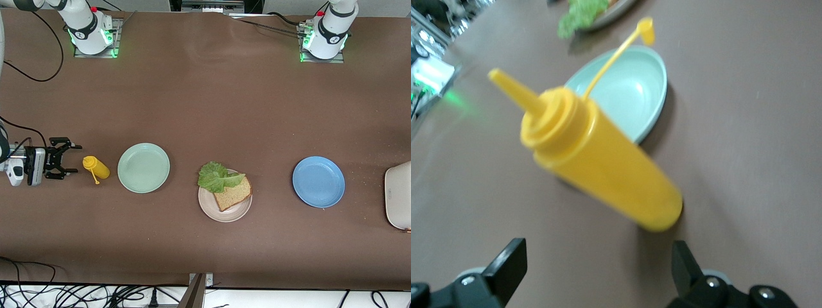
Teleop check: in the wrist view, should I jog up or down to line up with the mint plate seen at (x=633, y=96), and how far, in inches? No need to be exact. 5 inches up.
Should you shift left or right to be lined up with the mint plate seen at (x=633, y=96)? Right.
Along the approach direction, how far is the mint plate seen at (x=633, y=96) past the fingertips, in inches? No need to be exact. 7 inches.
